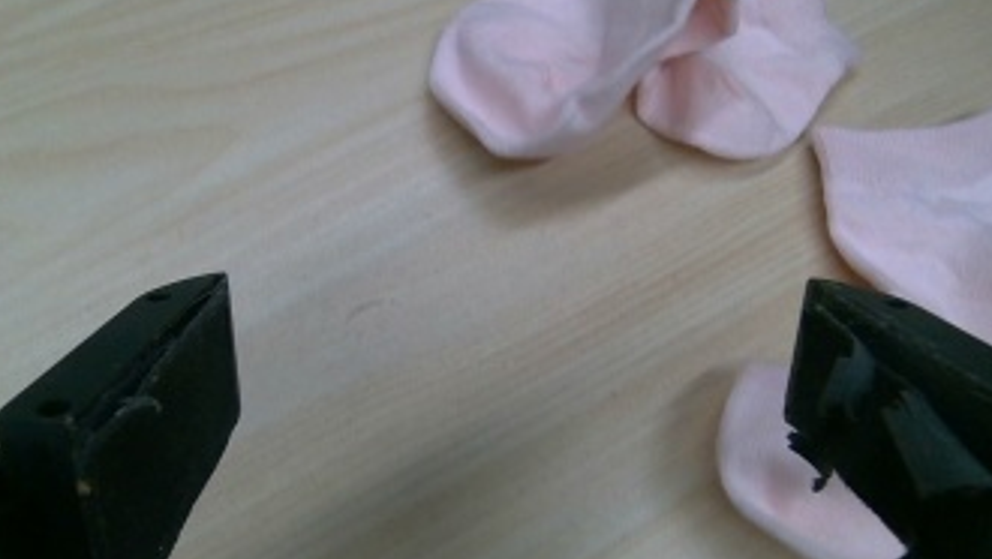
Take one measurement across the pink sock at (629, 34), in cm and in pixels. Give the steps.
True size ≈ 12.1 cm
Edges: (442, 37), (833, 32)
Apparent size = sqrt((833 - 442)^2 + (37 - 32)^2) = 391 px
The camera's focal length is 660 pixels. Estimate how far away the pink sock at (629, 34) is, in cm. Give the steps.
Depth = focal length * true size / apparent size = 660 * 12.1 / 391 = 20.4 cm
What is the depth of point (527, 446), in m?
0.147
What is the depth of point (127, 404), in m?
0.068
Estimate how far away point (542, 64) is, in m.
0.181
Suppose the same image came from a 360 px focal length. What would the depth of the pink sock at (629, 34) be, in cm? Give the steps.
Depth = focal length * true size / apparent size = 360 * 12.1 / 391 = 11.1 cm
